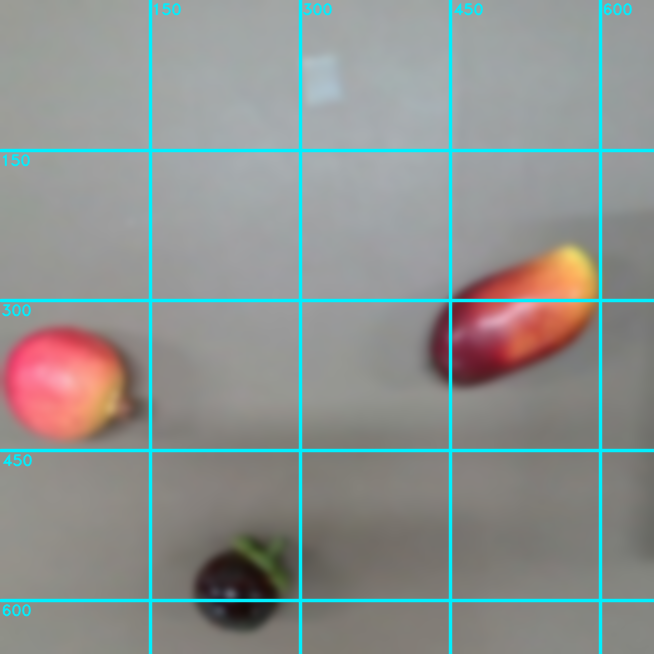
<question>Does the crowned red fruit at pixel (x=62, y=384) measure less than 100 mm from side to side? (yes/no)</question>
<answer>Yes</answer>
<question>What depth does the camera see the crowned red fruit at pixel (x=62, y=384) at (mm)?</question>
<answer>About 481 mm</answer>
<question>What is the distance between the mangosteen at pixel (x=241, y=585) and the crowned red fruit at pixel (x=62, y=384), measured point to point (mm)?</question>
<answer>About 179 mm</answer>
